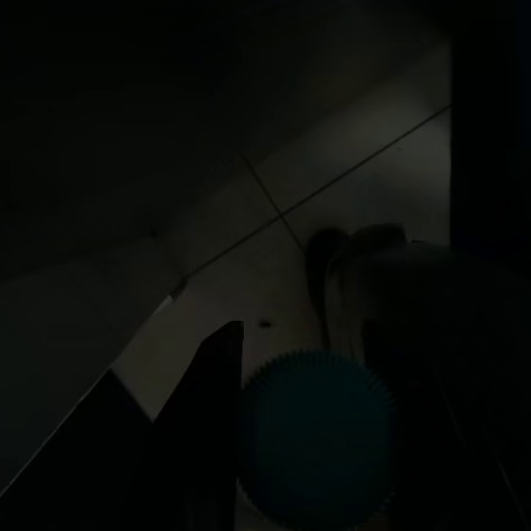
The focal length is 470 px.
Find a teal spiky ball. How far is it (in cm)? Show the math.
Position in the image: (315, 411)
Opposite edges: (239, 444), (393, 444)
Size in pixels = 393 - 239 = 154 px
Real size ≈ 2.5 cm
Depth = focal length · real size / size in pixels = 470 · 2.5 / 154 = 7.6 cm
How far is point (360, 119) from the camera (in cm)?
59.8
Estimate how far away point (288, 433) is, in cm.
7.8
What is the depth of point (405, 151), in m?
0.609
